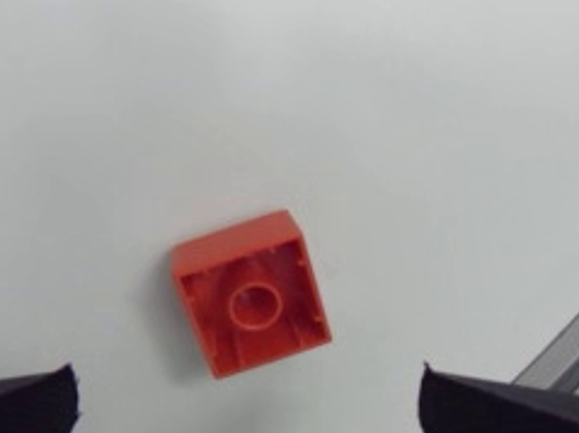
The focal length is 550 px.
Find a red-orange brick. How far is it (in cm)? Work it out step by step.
Position in the image: (253, 296)
Edge pixels: (186, 315), (310, 274)
Apparent size = sqrt((310 - 186)**2 + (315 - 274)**2) = 131 px
Actual size ~ 3.2 cm
Distance from the camera = focal length * actual size / apparent size = 550 * 3.2 / 131 = 13.4 cm
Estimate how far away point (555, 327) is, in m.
0.173
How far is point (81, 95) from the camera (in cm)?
13.2
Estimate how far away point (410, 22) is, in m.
0.134
